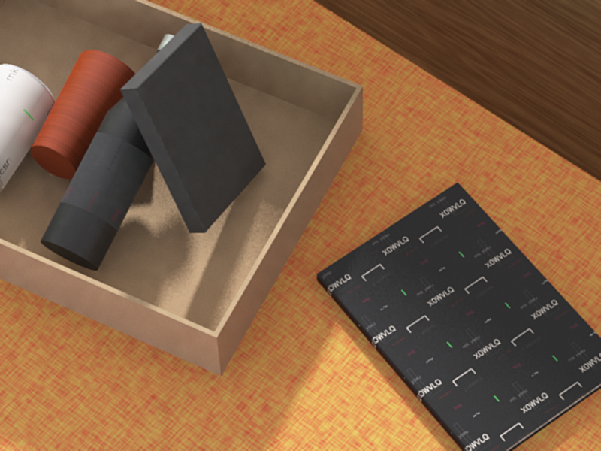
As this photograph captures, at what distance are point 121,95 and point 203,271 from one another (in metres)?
0.192

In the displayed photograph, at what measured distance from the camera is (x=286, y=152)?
2.062 meters

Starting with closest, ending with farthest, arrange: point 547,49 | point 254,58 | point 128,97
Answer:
1. point 128,97
2. point 254,58
3. point 547,49

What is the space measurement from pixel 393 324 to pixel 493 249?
0.407ft

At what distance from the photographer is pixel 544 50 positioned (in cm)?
233.6

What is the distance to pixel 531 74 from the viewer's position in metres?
2.389

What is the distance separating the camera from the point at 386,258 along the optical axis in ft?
6.521

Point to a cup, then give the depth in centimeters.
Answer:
(80,112), 201.4 centimeters

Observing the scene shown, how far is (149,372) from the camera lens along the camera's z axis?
194.5 cm

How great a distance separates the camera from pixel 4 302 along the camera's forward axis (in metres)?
1.985

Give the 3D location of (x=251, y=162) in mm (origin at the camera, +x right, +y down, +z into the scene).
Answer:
(-47, -60, 2024)

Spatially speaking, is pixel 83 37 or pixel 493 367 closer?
pixel 493 367

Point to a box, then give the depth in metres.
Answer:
(194, 127), 1.959 metres

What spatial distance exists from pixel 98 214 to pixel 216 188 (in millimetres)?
115

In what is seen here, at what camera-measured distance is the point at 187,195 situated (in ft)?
6.401

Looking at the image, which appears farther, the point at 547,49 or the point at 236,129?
the point at 547,49

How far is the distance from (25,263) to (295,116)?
0.318 meters

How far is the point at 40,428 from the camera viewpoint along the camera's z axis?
191.8 cm

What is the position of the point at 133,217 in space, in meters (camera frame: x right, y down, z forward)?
(-0.160, -0.008, 2.027)
